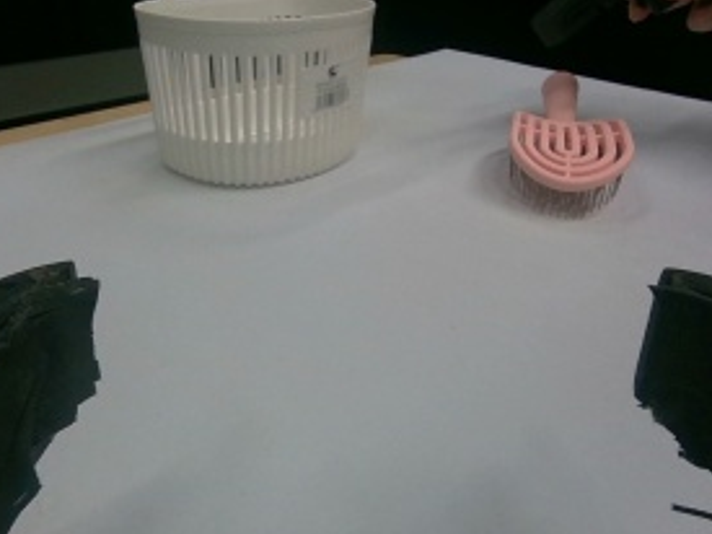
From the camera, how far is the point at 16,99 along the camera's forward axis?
5.289 feet

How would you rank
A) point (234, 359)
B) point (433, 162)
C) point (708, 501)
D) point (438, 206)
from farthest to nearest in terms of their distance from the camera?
point (433, 162) > point (438, 206) > point (234, 359) > point (708, 501)

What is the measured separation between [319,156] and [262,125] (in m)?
0.050

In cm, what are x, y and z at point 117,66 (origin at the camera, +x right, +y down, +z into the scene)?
(-79.1, -66.7, 179.9)

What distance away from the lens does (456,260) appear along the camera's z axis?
0.300 metres

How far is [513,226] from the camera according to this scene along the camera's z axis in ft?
1.103

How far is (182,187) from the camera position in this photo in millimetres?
357

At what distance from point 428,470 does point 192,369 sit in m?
0.097

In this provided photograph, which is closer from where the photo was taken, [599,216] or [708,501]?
[708,501]

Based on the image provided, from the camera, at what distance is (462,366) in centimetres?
23.0

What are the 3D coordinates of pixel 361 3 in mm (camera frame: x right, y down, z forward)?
(3, -184, 394)

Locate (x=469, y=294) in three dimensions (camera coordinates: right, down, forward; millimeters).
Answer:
(54, 13, 275)

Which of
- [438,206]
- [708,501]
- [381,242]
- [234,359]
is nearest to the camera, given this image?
[708,501]

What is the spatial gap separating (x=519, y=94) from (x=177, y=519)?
1.742 feet

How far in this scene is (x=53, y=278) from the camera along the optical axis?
79 mm

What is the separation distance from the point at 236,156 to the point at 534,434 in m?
0.235

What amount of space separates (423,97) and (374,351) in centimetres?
38.9

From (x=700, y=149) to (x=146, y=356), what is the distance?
45.2cm

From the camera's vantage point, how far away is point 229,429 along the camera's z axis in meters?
0.193

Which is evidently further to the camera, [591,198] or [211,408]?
[591,198]

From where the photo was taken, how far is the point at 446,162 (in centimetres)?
41.8

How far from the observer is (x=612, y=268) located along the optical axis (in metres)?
0.303

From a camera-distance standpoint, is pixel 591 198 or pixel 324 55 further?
pixel 591 198
